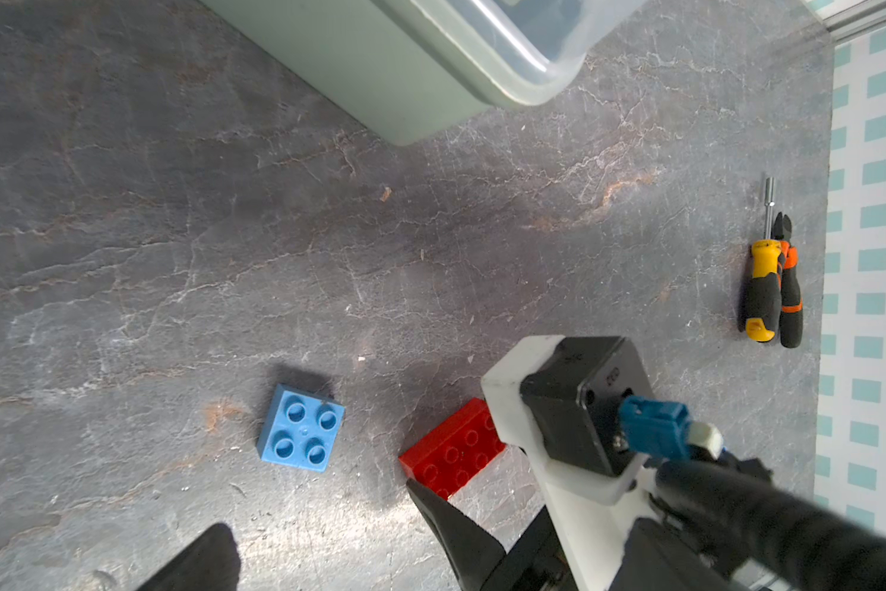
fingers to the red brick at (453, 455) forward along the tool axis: 0.116 m
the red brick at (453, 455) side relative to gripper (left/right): right
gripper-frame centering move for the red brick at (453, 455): 0.017 m right, 0.084 m down
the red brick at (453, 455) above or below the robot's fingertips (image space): above
